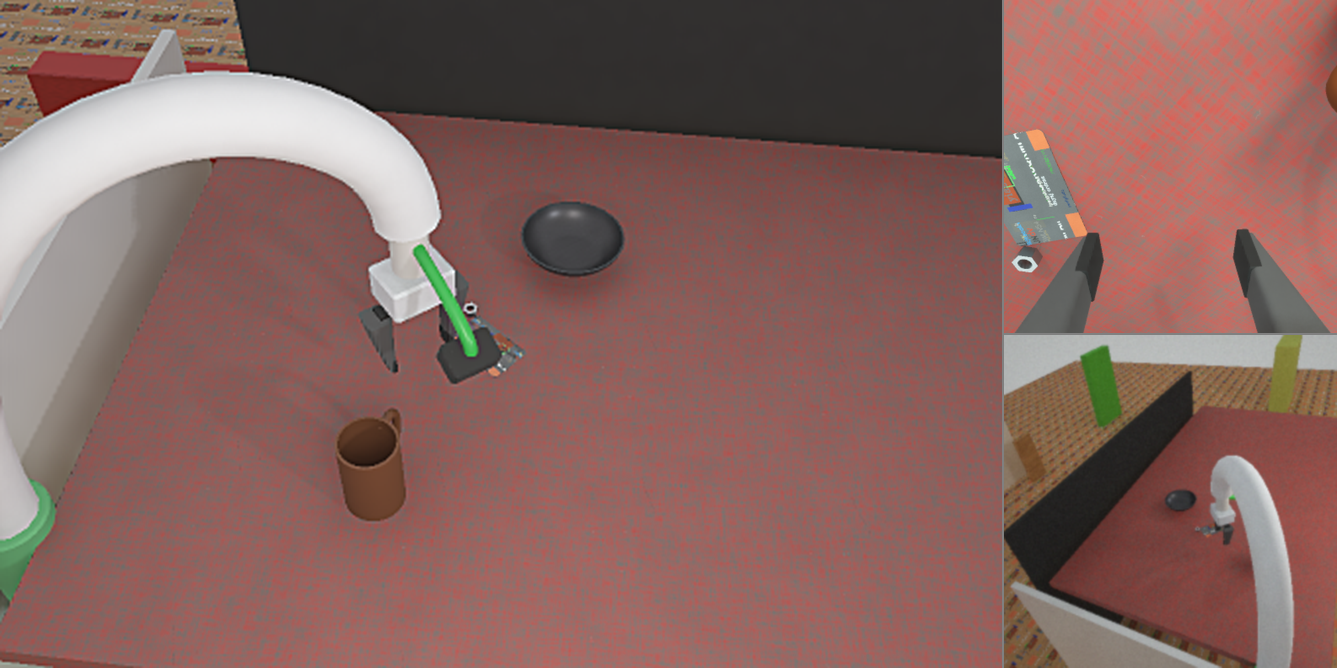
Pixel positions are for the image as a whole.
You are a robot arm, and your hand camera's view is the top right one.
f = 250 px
In the left-right direction, the card @ x=1025, y=186 is displaced from the claw by 9.3 centimeters to the left.
Reaching the nut @ x=1028, y=255 means the fingers travel 10.0 centimeters to the left, 5.3 centimeters down and 3.8 centimeters forward.
Depth-wise, along the approach, the card @ x=1025, y=186 lies in front of the fingers by 4.6 centimeters.
